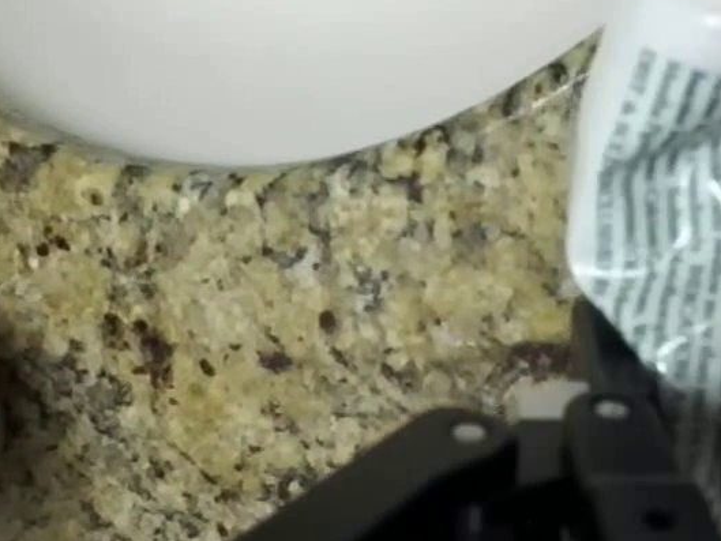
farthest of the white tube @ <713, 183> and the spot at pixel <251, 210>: spot at pixel <251, 210>
